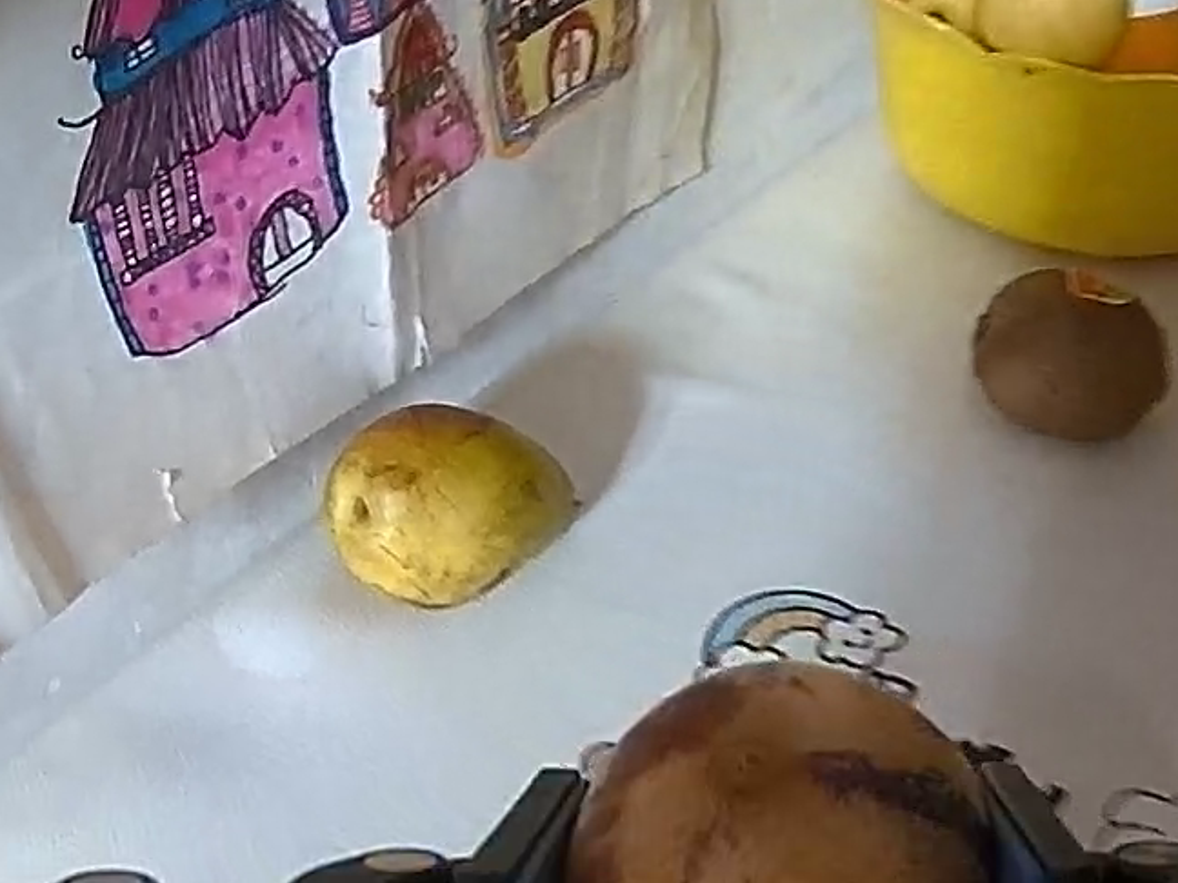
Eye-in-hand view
Q: Is the yellow fruit at pixel (435, 498) narrow enough to fit in a gripper that opens to 3 centimeters? (yes/no)
A: no
Q: Which direction, right or left, gets the yellow fruit at pixel (435, 498) over to the yellow bowl at pixel (1082, 162)?
A: right
Q: Please say whether the brown fruit at pixel (778, 843) appears left or right of the yellow fruit at pixel (435, 498) in the photo.
A: right
Q: The yellow fruit at pixel (435, 498) doesn't move, so does the brown fruit at pixel (778, 843) have to travel farther from the camera or closer to the camera to get to it?
A: farther
